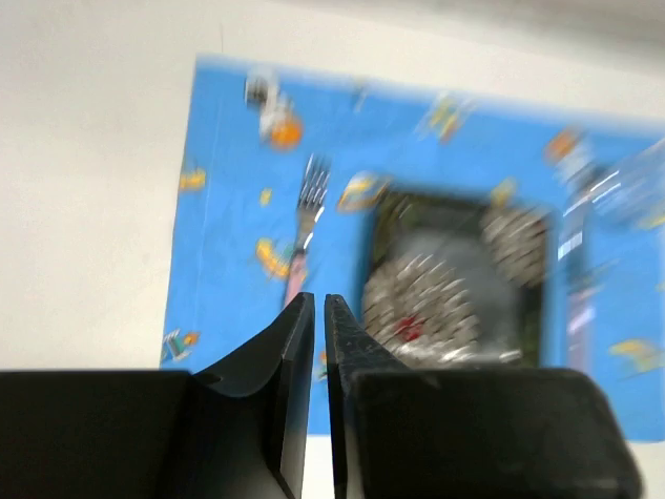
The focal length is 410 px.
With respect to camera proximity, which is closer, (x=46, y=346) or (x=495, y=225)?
(x=46, y=346)

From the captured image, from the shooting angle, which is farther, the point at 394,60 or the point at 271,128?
the point at 394,60

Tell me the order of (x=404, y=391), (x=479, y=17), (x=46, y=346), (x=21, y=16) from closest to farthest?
(x=404, y=391), (x=46, y=346), (x=21, y=16), (x=479, y=17)

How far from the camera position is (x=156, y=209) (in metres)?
0.40

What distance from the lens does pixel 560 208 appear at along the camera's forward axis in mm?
465

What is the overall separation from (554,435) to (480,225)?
0.43 m

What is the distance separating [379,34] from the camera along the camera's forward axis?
460 millimetres

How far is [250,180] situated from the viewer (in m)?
0.42

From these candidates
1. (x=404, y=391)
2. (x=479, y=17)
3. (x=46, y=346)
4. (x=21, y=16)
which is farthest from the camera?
(x=479, y=17)

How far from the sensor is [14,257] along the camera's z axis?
37.9 centimetres

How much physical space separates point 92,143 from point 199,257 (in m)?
0.15

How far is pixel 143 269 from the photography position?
1.292 ft

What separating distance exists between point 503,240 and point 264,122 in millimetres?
281

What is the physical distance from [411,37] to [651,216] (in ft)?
1.16

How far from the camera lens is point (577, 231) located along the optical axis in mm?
465

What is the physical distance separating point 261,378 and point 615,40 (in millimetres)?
636

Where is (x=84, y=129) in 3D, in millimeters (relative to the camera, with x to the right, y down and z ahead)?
(-243, -117, 401)

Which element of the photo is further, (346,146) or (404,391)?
(346,146)

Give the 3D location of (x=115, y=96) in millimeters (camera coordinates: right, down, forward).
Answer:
(-217, -153, 409)

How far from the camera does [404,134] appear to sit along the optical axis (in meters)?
0.45

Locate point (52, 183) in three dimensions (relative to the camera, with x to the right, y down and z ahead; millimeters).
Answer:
(-268, -63, 391)

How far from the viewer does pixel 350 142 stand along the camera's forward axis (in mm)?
436

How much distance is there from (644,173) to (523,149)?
16.0 cm
